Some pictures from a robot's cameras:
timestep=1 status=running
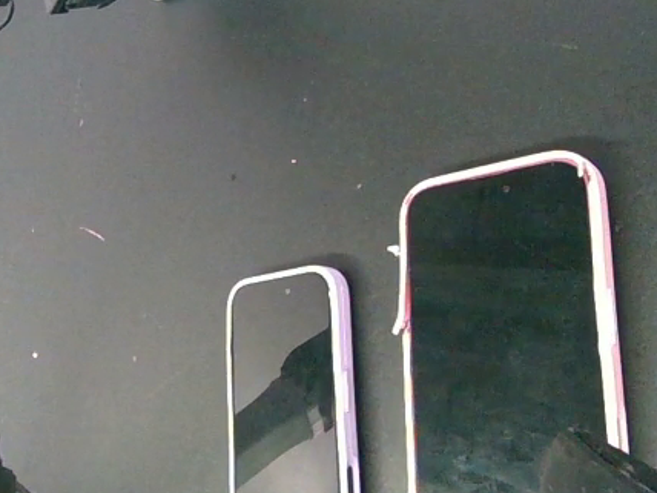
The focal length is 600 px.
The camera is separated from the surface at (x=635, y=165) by 21.0 cm.
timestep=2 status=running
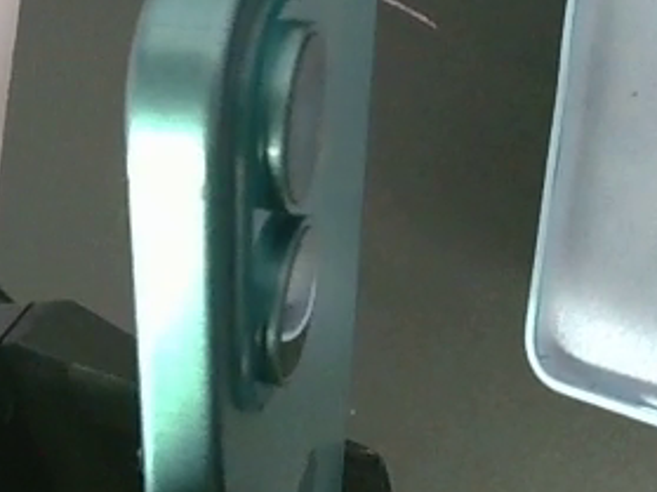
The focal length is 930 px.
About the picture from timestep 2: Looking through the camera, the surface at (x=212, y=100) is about 6.5 cm away.
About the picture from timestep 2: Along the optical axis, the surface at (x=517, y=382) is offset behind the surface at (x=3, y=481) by 10.1 cm.
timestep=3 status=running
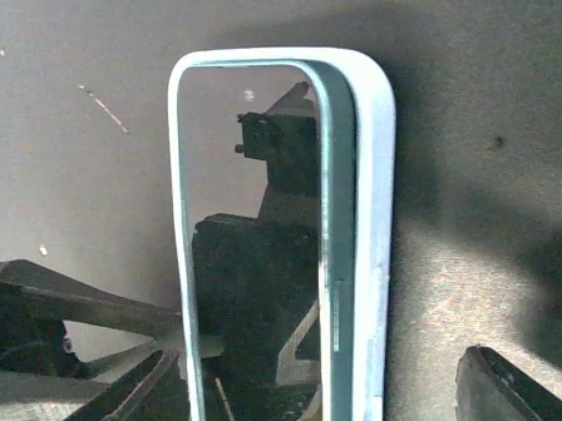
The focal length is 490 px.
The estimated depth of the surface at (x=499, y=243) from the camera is 9.9 cm.
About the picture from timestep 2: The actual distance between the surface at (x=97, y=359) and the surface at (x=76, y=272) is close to 32.9 cm.
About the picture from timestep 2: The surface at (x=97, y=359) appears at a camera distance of 18.3 cm.
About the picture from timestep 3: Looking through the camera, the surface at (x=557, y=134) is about 8.6 cm away.
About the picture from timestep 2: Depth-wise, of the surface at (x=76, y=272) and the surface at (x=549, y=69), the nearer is the surface at (x=549, y=69).
